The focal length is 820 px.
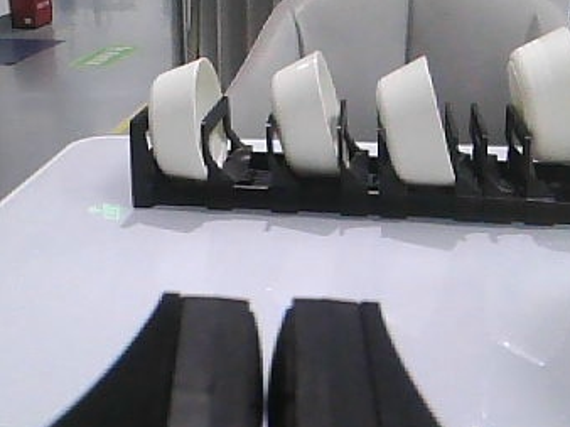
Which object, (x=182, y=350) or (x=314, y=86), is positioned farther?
(x=314, y=86)

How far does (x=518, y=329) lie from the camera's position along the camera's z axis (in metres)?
0.54

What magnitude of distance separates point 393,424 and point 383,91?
0.62 meters

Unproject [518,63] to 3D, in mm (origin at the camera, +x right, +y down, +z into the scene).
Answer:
(194, -125, 687)

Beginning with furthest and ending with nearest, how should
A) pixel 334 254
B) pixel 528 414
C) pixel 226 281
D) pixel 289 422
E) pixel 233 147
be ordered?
pixel 233 147, pixel 334 254, pixel 226 281, pixel 528 414, pixel 289 422

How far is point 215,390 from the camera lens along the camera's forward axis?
0.09 m

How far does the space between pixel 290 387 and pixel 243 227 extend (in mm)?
599

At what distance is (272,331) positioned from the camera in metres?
0.53

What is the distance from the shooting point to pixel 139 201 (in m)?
0.73

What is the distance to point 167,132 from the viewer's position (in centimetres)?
70.3

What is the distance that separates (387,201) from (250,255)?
0.13 metres

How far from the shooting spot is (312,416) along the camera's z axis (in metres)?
0.09

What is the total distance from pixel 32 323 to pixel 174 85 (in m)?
0.26

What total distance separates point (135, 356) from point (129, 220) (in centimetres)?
61.9

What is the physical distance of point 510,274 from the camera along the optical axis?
0.61 meters

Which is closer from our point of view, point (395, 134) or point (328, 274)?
point (328, 274)

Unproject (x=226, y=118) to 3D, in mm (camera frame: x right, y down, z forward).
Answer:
(-56, -91, 794)

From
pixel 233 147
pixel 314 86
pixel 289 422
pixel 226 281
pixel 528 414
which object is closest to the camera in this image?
pixel 289 422

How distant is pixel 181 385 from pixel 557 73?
62.4cm

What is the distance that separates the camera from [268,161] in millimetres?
797

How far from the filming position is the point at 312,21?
102.2cm

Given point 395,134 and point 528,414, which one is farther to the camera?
point 395,134

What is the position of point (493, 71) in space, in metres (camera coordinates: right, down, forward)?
(0.253, -0.173, 1.006)
